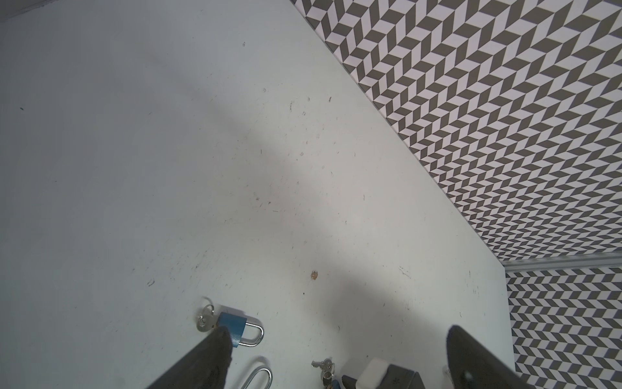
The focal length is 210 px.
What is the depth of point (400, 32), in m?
0.397
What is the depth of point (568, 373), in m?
0.627
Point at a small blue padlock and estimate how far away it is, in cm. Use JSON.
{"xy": [234, 322], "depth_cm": 20.4}
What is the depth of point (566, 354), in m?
0.648
